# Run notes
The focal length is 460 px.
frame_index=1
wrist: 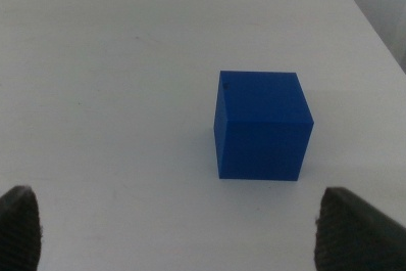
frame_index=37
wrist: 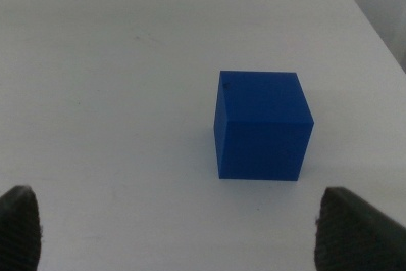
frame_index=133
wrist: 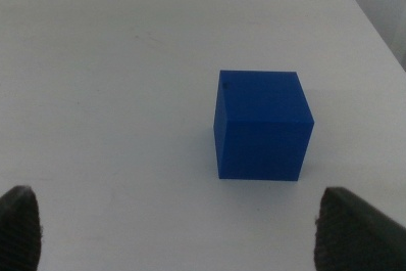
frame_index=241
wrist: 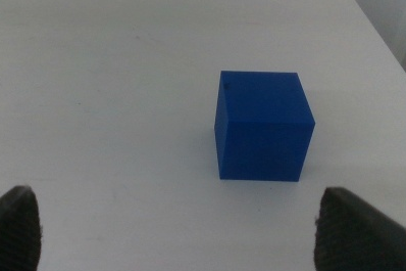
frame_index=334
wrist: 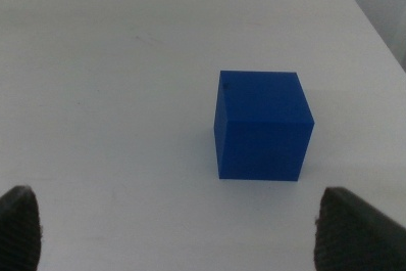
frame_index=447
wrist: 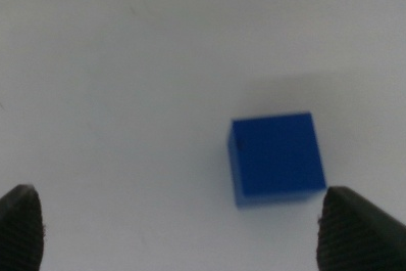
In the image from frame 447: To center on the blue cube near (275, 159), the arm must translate right.
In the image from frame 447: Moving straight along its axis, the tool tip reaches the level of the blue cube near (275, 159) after 0.15 m.
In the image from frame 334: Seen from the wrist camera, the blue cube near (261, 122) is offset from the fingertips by 0.05 m to the right.
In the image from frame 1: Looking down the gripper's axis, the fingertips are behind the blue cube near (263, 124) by 0.15 m.
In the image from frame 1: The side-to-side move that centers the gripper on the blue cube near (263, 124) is 0.06 m to the right.
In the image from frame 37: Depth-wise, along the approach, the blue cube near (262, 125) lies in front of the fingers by 0.15 m.
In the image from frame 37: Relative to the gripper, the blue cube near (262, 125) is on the right.
